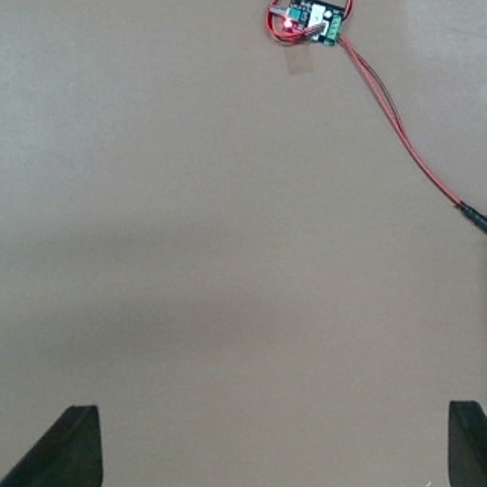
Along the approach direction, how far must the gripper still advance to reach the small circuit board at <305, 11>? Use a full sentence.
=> The along-axis distance from the fingertips to the small circuit board at <305, 11> works out to 38.0 centimetres.
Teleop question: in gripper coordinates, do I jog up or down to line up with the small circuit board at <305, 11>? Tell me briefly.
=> Move the gripper up.
